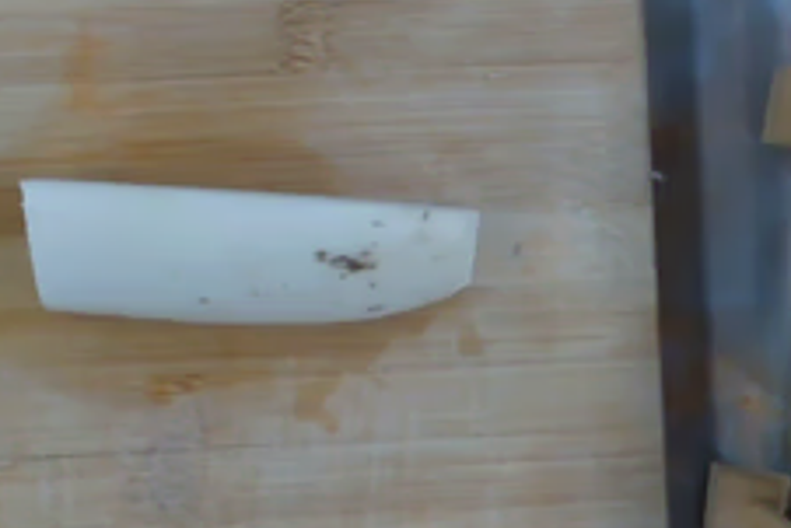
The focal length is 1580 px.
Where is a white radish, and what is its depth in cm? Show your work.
Pixel: (194, 257)
Edge pixels: (29, 246), (469, 272)
Span in pixels = √((469 − 29)² + (272 − 246)²) = 441 px
Real span ≈ 11.3 cm
Depth = focal length × real span ÷ span in pixels = 1580 × 11.3 ÷ 441 = 40.5 cm
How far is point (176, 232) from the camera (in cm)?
39.5
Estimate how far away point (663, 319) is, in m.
0.450
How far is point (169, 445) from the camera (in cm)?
42.8
